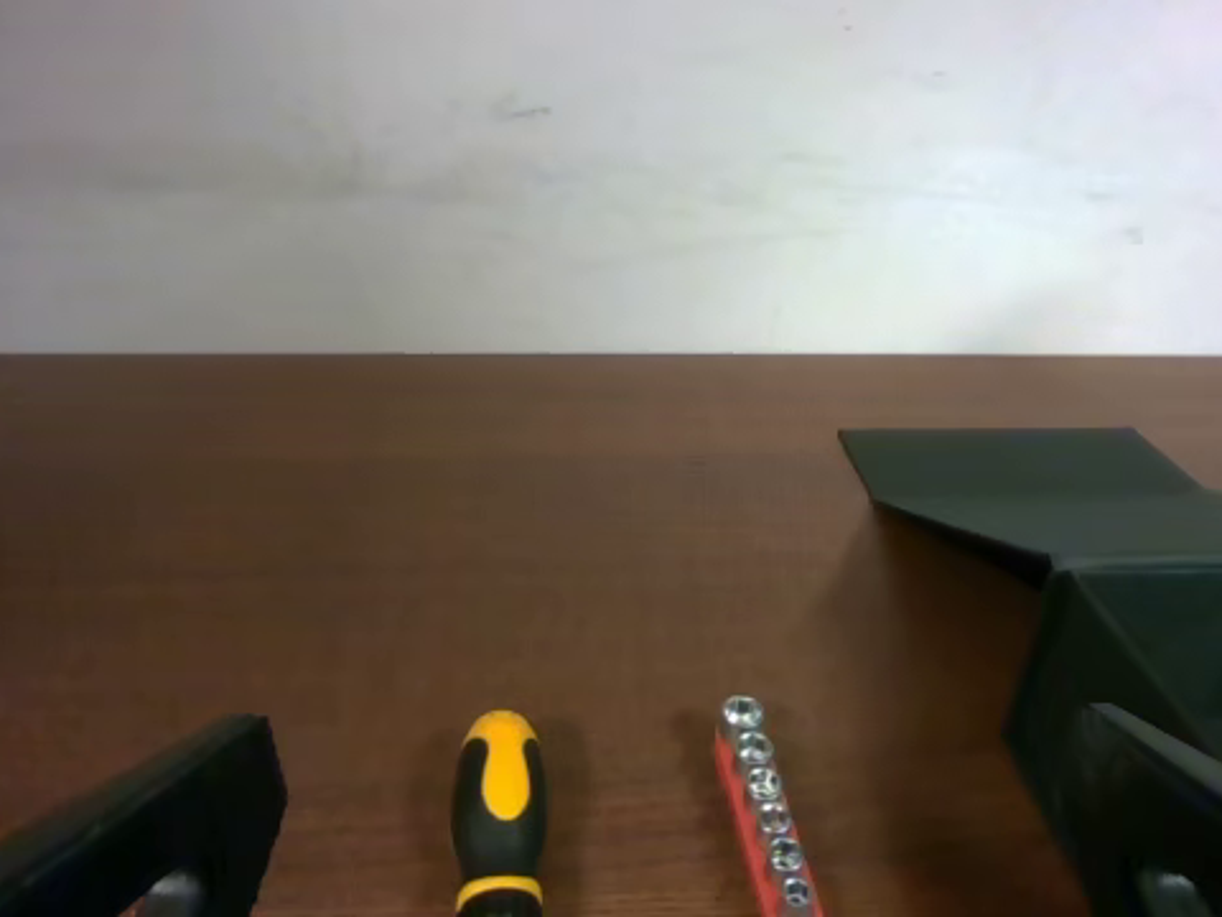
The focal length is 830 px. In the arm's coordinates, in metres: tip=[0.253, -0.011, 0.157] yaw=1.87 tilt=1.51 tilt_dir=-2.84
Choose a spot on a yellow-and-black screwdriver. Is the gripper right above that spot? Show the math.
Yellow-and-black screwdriver: pixel (502, 773)
Where the gripper would land: below the image
Gap right in the image: about -0.051 m
Gap up in the image: about 0.113 m
Image right, in the arm's axes = (cos(yaw), sin(yaw)) = (cos(1.87), sin(1.87)) = (-0.295, 0.956)
Image up, in the arm's axes = (-sin(yaw), cos(yaw)) = (-0.956, -0.295)
Move = gap right * image right + gap up * image up = -0.051 * (-0.295, 0.956) + 0.113 * (-0.956, -0.295) = (-0.093, -0.082) m
Target = tip + move = (0.253, -0.011) + (-0.093, -0.082) = (0.160, -0.093) m
Length of the move = sqrt((-0.093)^2 + (-0.082)^2) = 0.124 m
Lined up (within 0.02 m)? 0.124 >= 0.02, so no
